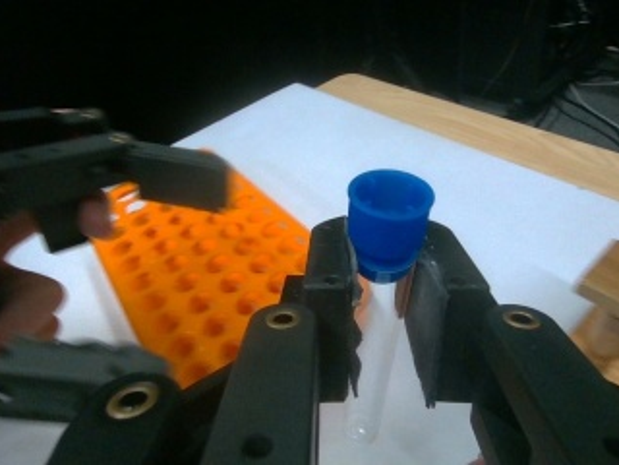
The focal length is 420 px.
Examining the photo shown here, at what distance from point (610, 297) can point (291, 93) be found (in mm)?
485

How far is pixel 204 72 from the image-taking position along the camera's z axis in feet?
3.747

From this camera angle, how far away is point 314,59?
147.6cm

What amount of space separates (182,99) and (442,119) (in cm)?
81.6

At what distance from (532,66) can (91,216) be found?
5.265ft

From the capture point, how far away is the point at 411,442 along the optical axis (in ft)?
0.724

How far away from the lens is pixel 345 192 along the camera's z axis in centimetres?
39.2

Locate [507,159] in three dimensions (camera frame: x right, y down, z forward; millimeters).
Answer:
(200, -73, 411)

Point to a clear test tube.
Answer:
(376, 349)

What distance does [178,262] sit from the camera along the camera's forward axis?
11.64 inches

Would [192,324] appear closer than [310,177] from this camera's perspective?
Yes

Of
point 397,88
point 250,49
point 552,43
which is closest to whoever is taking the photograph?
point 397,88

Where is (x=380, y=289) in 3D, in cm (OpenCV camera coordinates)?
(1.4, 1.1, 7.9)

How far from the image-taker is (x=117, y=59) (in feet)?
3.083

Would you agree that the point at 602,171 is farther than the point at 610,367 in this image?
Yes

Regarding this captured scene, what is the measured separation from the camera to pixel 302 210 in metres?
0.383

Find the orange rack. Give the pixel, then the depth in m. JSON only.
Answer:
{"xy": [206, 291], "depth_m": 0.264}

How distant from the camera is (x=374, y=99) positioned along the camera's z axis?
558mm
